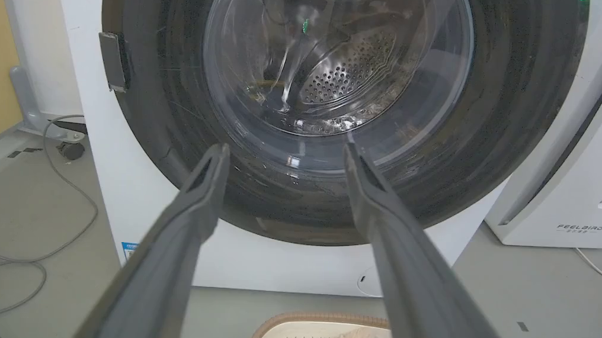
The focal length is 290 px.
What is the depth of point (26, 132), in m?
0.919
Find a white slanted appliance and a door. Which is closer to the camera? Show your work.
White slanted appliance: at (596, 154), depth ~ 58.7 cm
Door: at (514, 78), depth ~ 30.2 cm
Comparison: 30.2 < 58.7
Closer to the camera: door
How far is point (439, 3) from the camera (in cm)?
32.5
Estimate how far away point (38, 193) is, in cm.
74.6
